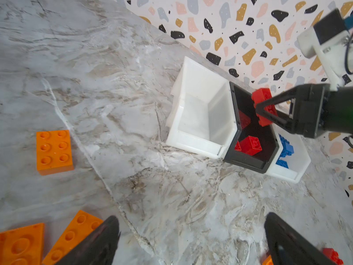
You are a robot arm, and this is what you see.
How far sideways must you move the gripper to be aligned with the red bricks at (251, 144)? Answer in centimetres.
14.2 right

What's the approach distance from the fingertips to the black bin at (243, 159)? Answer in centimetres. Number only.
20.1

What forward advance puts the fingertips level with the red bricks at (251, 144)? Answer in centimetres. Number only.
24.1

Please report the left/right offset of the black bin at (243, 159) from the gripper. Answer in centimetres.
11.4 right

